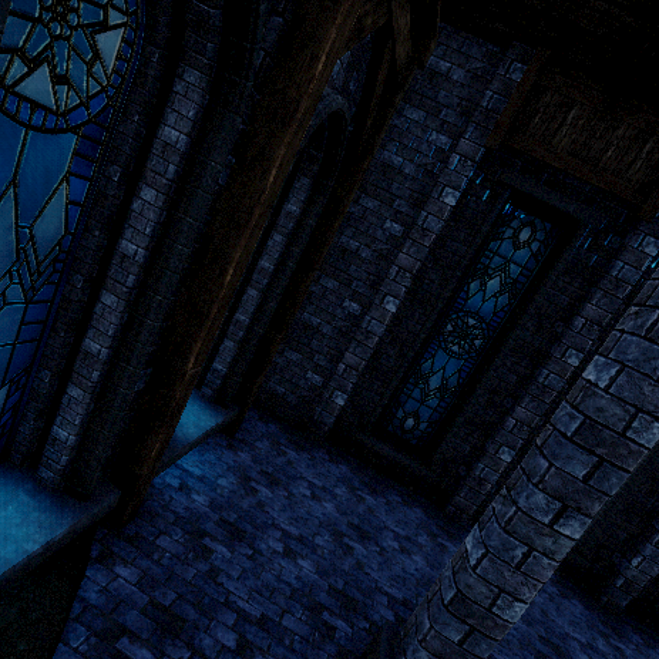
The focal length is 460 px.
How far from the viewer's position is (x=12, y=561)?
9.29 feet

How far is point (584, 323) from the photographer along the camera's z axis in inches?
297

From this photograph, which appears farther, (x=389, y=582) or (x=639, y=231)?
(x=639, y=231)

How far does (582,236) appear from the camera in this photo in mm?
7628

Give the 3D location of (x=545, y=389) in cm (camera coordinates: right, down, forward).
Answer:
(358, 103, 774)

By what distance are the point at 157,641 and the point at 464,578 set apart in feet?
8.28

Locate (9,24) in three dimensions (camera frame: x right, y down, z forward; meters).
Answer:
(-1.48, -1.39, 2.15)

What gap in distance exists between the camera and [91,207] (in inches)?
124

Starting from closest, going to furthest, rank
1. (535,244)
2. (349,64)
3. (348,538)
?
(349,64) < (348,538) < (535,244)

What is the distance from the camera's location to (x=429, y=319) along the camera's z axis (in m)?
8.12

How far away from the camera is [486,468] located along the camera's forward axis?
802 centimetres

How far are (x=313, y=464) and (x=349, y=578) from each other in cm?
249

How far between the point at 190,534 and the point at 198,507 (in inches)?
19.3

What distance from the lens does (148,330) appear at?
10.9 ft

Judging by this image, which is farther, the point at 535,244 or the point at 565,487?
the point at 535,244

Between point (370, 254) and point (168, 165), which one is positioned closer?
point (168, 165)

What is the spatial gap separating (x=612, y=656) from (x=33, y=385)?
333 inches

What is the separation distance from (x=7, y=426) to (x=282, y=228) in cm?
385

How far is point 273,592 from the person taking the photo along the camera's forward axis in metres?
4.51

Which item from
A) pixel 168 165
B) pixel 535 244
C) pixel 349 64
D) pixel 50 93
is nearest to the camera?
pixel 50 93

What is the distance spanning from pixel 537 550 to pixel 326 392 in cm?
539

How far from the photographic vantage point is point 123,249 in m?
3.16

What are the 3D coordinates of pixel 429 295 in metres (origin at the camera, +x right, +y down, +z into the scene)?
(1.73, -0.56, 8.20)
